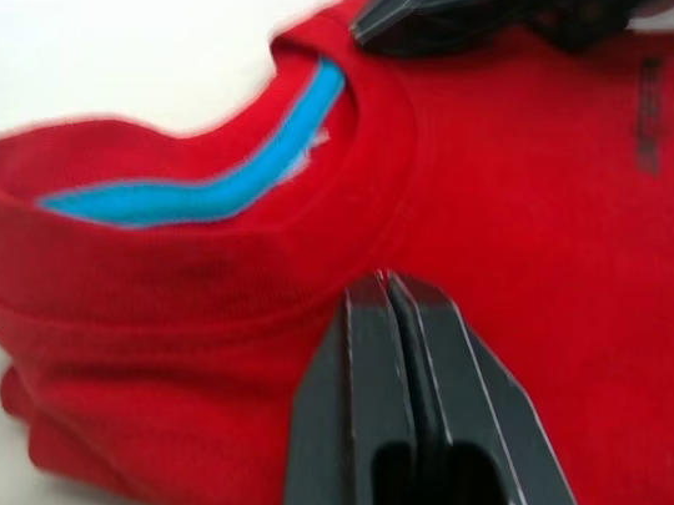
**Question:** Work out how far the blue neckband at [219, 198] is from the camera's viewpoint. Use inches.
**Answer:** 4.7 inches

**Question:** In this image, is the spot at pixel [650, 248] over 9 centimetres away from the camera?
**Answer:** yes

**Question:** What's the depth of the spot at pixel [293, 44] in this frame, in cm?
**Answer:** 16.2 centimetres

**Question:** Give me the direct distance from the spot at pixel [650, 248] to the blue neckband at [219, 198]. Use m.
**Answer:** 0.106 metres

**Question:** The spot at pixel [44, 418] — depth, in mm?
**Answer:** 89 millimetres

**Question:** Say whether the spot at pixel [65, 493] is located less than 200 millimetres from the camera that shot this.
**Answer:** yes

